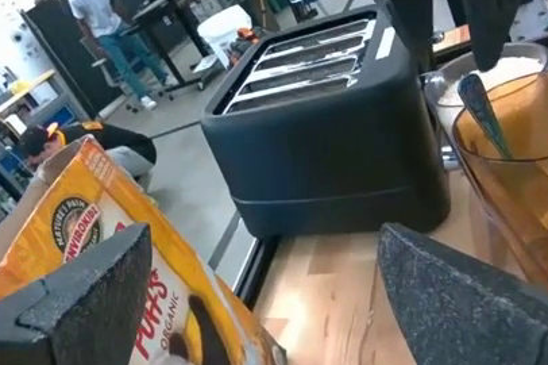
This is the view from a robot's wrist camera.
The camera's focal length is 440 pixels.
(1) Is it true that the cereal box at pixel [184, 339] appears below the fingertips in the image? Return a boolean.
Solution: True
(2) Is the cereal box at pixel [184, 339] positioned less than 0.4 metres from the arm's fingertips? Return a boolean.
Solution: True
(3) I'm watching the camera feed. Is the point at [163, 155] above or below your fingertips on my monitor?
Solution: Above
